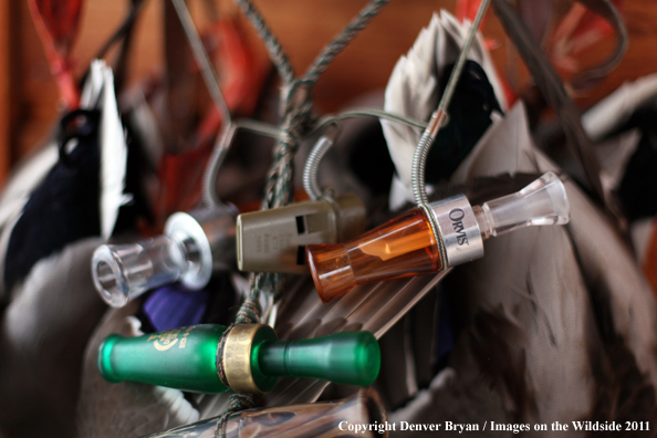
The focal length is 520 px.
[request] In terms of distance to the camera, which is greater: the point at [521, 236] or the duck call barrel at [238, 357]? Answer in a sentence.
[reply] Comparing how far the point at [521, 236] and the duck call barrel at [238, 357] are from the camera, the farther is the point at [521, 236].
[request] the depth at the point at [49, 218]? Roughly is fine. Answer in a sentence.
[reply] In camera coordinates, the point at [49, 218] has a depth of 332mm.
[request] Are the camera and the point at [136, 346] less than 100mm apart? (Y/N)
[reply] N
[request] What's the camera depth reading for the clear acrylic duck call at [433, 243]? Roughly is fine. Answer in a sentence.
[reply] By my estimate, the clear acrylic duck call at [433, 243] is 235mm from the camera.
[request] Where along the depth axis is the point at [387, 257], counting from the camera? Roughly is fine. Answer in a sentence.
[reply] Looking through the camera, the point at [387, 257] is about 239mm away.
[request] What's the length of the vector from the duck call barrel at [238, 357] to the clear acrylic duck call at [433, 243]? Roughly is fine. Answer in a sentence.
[reply] The clear acrylic duck call at [433, 243] lies at a distance from the duck call barrel at [238, 357] of about 99mm.
